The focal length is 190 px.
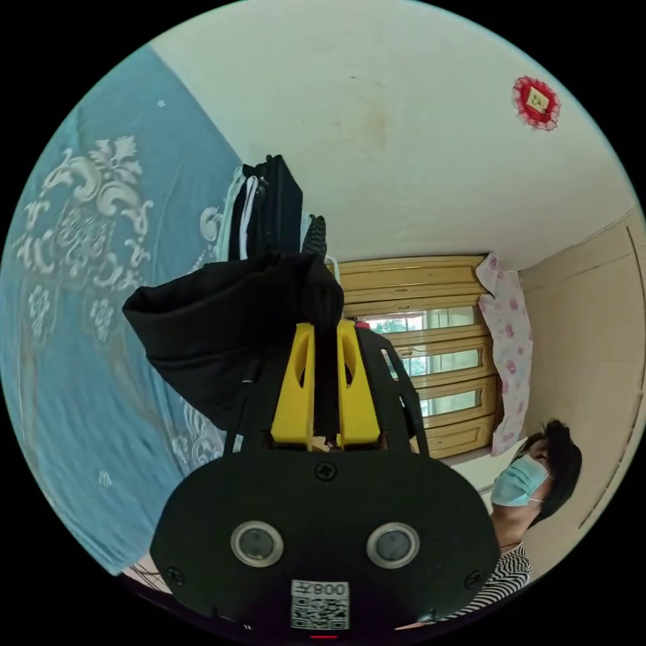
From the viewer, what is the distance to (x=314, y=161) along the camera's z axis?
24.95 inches

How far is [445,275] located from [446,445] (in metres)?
1.81

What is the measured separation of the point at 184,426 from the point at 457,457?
8.457 ft

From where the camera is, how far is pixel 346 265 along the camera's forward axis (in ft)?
5.85

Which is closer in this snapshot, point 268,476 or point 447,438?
point 268,476

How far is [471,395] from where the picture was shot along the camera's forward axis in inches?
62.15

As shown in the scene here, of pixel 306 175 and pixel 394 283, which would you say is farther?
pixel 394 283

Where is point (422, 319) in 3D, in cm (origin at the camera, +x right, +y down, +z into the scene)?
(94.3, -10.0, 168.3)

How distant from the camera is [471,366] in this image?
5.232ft

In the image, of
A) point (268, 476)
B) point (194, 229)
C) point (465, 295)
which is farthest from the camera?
point (465, 295)

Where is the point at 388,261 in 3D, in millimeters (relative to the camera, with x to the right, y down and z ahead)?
(620, -668, 1724)

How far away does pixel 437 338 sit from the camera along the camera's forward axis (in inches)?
65.36

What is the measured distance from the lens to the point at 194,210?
42.3 centimetres

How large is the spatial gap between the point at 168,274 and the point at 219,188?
39.4cm

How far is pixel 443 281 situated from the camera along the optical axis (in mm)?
1627

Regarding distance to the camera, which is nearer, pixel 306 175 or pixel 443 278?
pixel 306 175

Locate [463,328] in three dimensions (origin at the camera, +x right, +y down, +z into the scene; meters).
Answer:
(1.391, -0.009, 1.606)

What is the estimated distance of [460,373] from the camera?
160.7 centimetres

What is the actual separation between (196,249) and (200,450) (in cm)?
59.0

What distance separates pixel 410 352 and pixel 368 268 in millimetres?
906

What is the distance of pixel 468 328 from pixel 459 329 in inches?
3.89

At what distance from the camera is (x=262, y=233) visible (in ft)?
1.83

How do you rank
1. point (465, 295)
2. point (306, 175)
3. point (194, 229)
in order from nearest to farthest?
point (194, 229)
point (306, 175)
point (465, 295)
